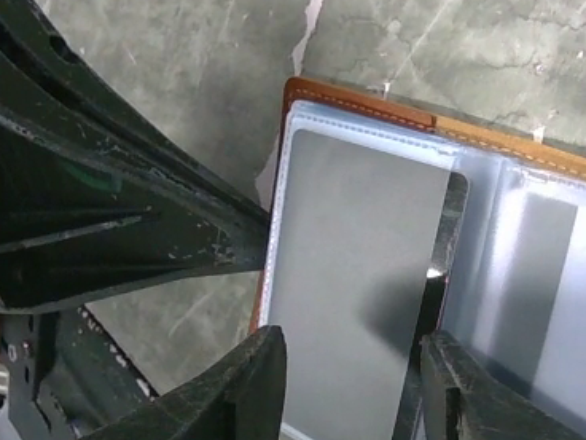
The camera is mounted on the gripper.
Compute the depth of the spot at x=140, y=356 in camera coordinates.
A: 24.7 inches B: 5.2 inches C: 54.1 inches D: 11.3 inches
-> D
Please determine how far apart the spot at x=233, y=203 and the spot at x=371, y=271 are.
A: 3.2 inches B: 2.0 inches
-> B
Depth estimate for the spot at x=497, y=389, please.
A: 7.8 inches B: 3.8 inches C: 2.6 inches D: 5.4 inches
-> B
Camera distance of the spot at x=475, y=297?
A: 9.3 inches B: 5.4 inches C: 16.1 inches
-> B
